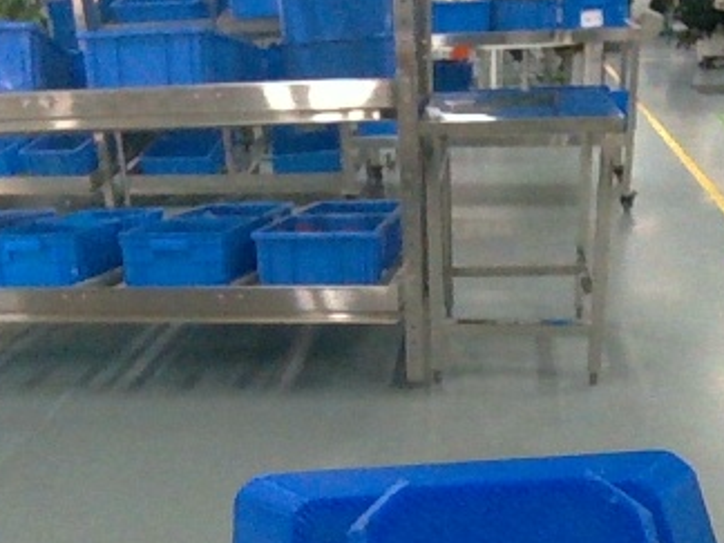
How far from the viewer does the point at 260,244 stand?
2.52 meters

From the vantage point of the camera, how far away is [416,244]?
2.57m

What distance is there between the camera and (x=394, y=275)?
264.0cm

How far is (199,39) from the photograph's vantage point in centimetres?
242.2

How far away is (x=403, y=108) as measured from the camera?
2.44 meters
